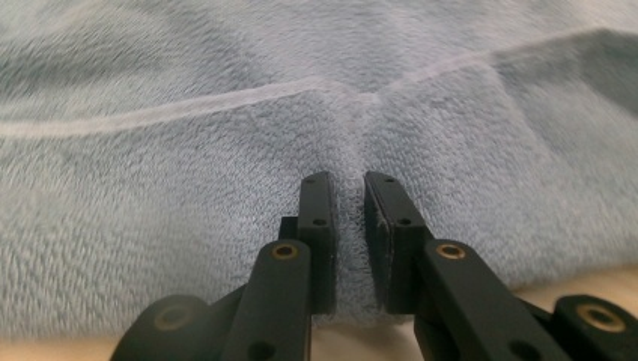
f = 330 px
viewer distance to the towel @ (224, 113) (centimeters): 13
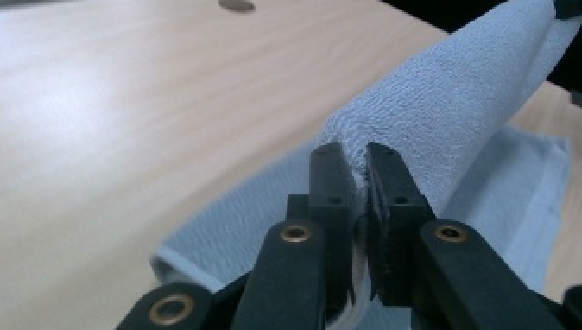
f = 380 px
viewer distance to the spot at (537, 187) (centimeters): 33
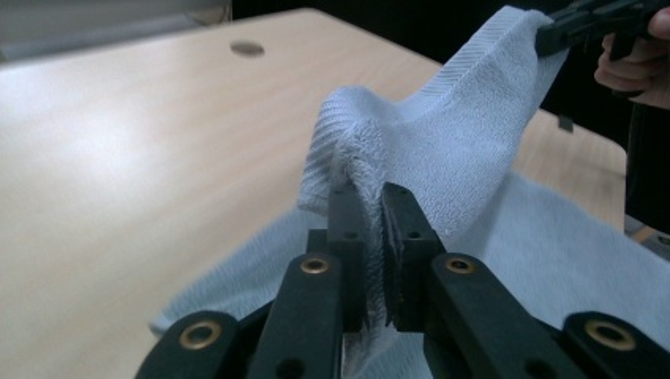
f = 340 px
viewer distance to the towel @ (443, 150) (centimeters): 18
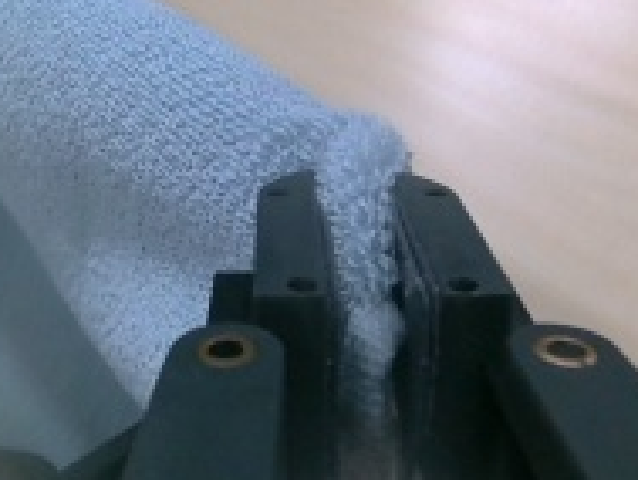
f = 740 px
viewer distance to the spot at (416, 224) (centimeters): 9
